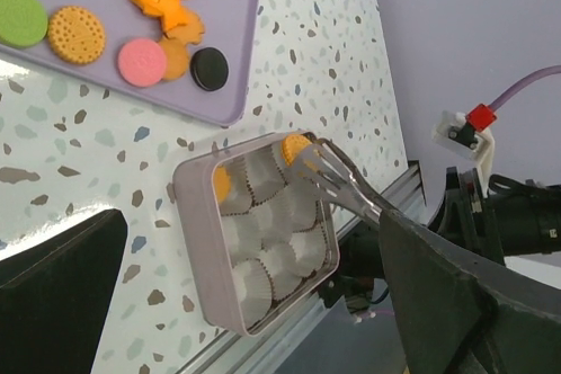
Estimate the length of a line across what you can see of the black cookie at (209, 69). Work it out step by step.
True span ≈ 4.6 cm
Endpoints: (209, 47), (209, 90)
Span in pixels = 90 - 47 = 43 px
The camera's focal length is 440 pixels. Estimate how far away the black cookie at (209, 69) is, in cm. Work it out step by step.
Depth = focal length · true span / span in pixels = 440 · 4.6 / 43 = 47.1 cm
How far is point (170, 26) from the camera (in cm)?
42.1
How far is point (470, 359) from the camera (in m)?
0.081
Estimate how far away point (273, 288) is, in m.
0.494
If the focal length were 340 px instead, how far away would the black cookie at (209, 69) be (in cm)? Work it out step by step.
Depth = focal length · true span / span in pixels = 340 · 4.6 / 43 = 36.4 cm
